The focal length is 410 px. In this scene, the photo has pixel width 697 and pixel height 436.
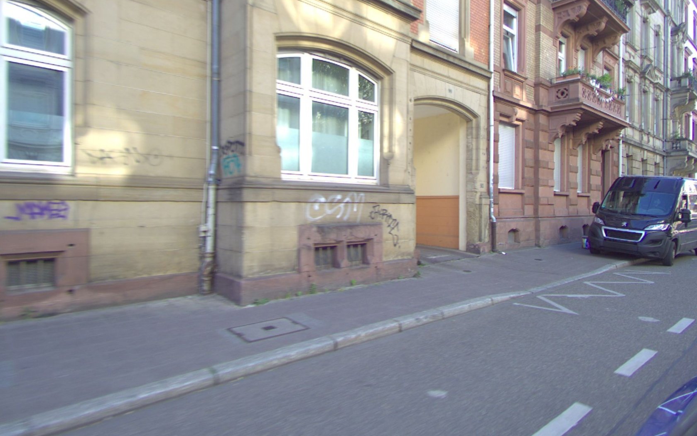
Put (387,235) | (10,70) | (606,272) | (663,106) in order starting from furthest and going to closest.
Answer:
(663,106)
(606,272)
(387,235)
(10,70)

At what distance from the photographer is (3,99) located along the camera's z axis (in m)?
5.04

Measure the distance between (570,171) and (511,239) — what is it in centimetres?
470

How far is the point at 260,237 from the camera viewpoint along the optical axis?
5968 mm

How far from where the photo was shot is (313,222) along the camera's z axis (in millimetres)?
6570

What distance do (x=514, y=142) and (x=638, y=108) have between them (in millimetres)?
12974

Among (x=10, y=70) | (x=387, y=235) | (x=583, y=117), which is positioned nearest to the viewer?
(x=10, y=70)

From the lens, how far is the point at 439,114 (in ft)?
42.8

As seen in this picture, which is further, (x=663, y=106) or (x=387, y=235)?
(x=663, y=106)

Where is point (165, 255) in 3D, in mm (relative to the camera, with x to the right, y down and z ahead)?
(-2705, 536, 6045)

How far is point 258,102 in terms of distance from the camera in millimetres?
5959

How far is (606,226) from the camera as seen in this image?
1206 cm

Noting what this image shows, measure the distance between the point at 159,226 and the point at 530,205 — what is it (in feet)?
39.0

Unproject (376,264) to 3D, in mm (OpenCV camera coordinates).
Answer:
(517, 809, 7523)

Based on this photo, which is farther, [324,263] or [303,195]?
[324,263]

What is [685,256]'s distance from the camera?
1323 centimetres

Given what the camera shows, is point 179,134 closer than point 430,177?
Yes

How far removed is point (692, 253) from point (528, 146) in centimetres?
625

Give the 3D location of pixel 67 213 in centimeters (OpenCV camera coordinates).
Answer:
(-361, -6, 522)

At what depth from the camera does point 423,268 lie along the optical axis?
909 centimetres

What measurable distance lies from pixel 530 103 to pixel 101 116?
1235cm

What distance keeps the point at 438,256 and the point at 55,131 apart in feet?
27.8

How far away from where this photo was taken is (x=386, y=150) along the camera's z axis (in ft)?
26.2
